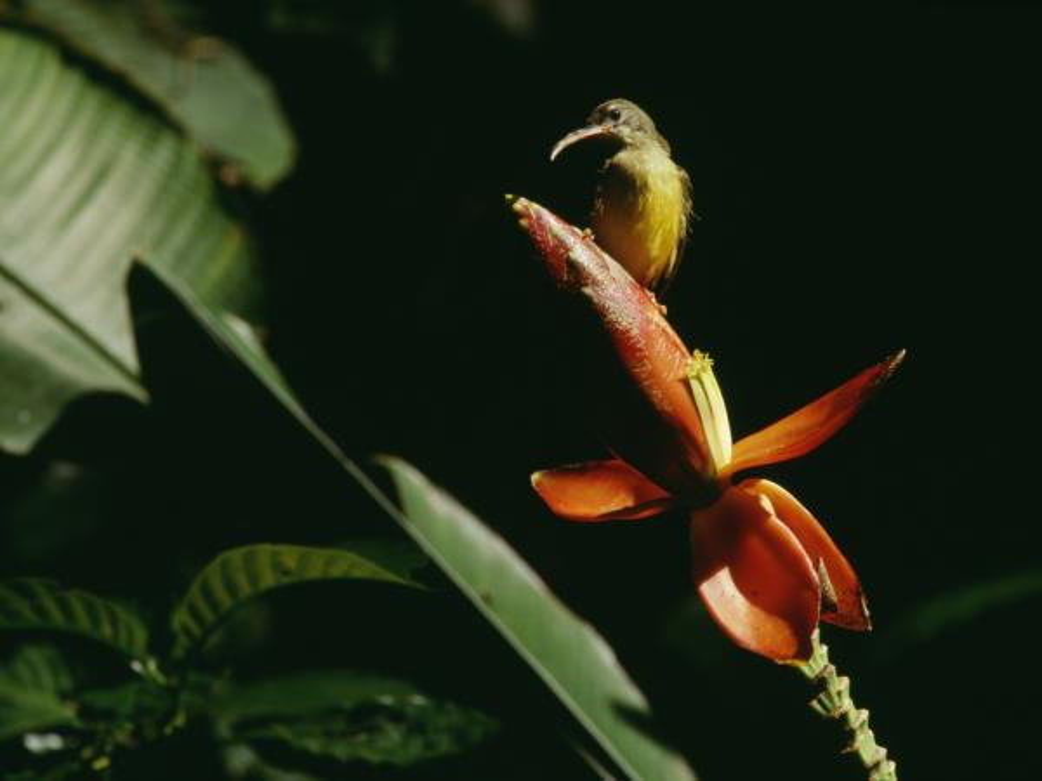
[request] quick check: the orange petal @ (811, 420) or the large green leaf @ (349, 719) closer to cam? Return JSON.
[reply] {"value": "orange petal"}
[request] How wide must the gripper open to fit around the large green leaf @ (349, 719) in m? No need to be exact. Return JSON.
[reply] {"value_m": 0.04}
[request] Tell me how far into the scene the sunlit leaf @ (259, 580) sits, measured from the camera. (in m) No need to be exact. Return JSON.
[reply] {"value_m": 0.73}
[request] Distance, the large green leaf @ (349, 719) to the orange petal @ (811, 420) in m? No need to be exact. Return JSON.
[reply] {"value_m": 0.30}
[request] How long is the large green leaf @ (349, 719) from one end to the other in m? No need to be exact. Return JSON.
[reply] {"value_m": 0.13}
